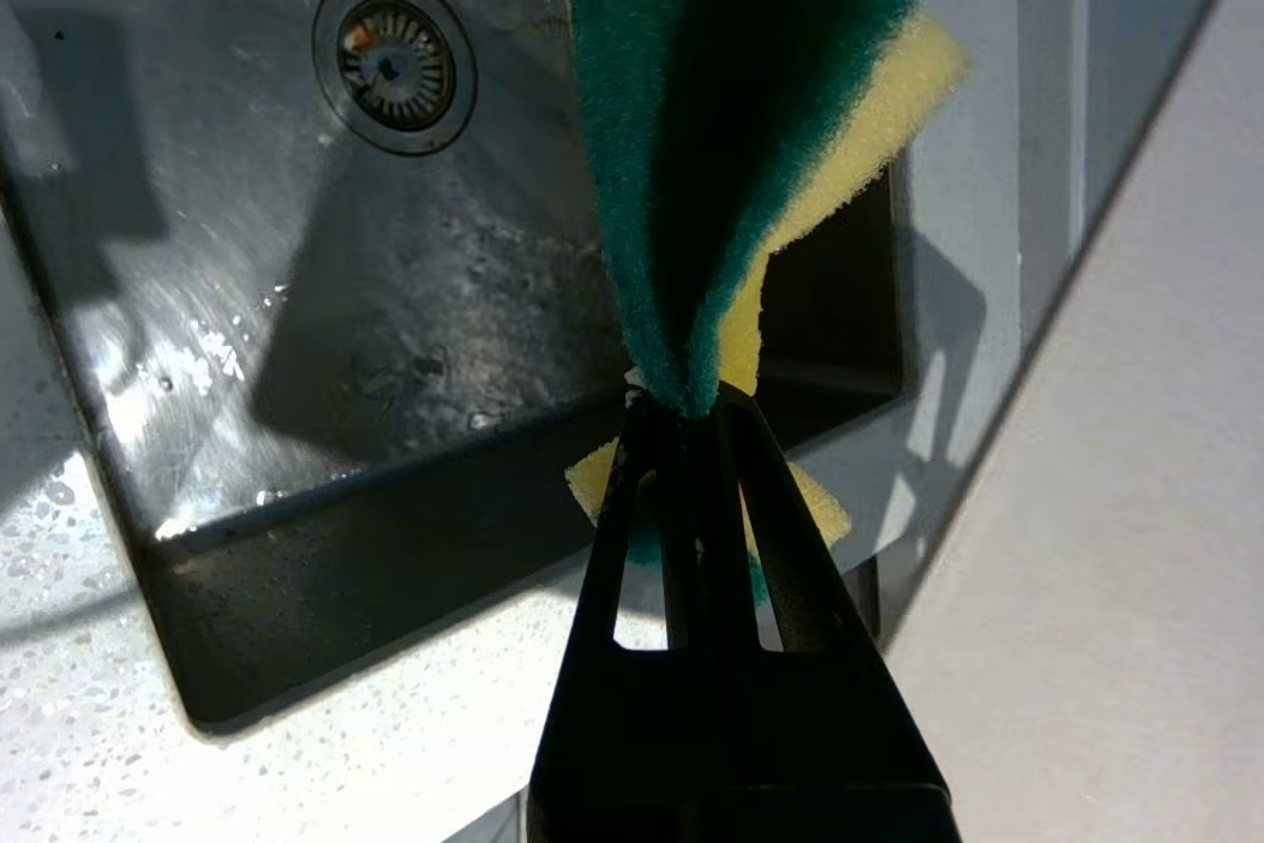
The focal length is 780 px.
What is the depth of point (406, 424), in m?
0.549
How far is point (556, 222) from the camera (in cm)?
61.6
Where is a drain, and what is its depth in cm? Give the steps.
Location: (394, 58)
Edges: (318, 77), (474, 77)
Size in the image = 474 − 318 = 156 px
Actual size ≈ 11.0 cm
Depth = focal length × actual size / size in the image = 780 × 11.0 / 156 = 55.0 cm
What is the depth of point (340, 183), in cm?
51.2
